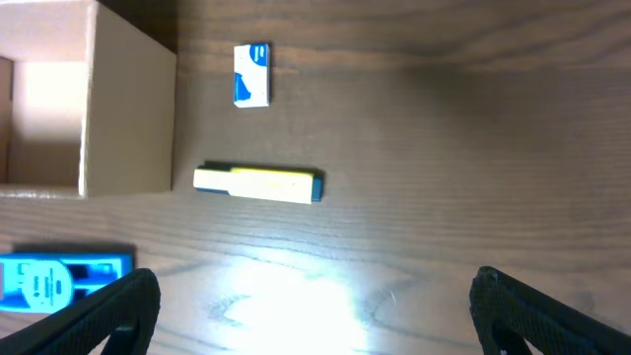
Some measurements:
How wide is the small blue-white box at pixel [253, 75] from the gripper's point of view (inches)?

Somewhere near 1.3 inches.

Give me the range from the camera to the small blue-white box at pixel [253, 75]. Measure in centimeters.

It's roughly 28.1 centimeters from the lens.

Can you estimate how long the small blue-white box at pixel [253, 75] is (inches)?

I'd put the small blue-white box at pixel [253, 75] at 2.2 inches.

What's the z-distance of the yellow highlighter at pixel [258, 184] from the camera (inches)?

Somewhere near 11.2 inches.

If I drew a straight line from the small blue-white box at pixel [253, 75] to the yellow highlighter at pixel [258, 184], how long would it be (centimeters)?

Best guess: 9.7 centimeters.

